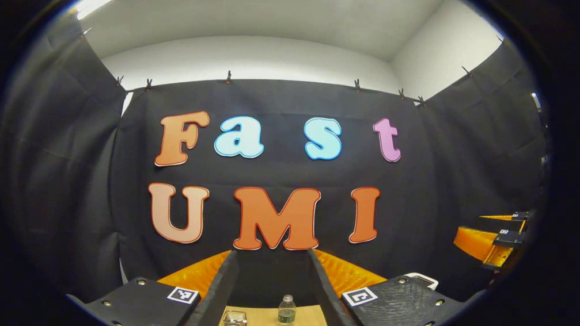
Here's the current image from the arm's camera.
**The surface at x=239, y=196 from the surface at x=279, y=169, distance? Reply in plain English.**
The surface at x=239, y=196 and the surface at x=279, y=169 sit about 18.4 cm from each other.

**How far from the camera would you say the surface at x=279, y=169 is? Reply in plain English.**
The photo places the surface at x=279, y=169 at a depth of 68.2 cm.

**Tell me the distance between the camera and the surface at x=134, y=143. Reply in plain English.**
In camera coordinates, the surface at x=134, y=143 has a depth of 62.4 cm.

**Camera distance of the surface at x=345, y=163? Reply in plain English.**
The photo places the surface at x=345, y=163 at a depth of 69.7 cm.

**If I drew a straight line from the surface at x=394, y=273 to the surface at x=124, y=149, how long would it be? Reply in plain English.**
The surface at x=124, y=149 lies at a distance from the surface at x=394, y=273 of about 138.9 cm.

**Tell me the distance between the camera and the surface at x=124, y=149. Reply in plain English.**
The surface at x=124, y=149 sits 61.4 cm from the camera.

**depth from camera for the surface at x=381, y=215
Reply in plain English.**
The surface at x=381, y=215 lies at roughly 64.6 cm from the camera.

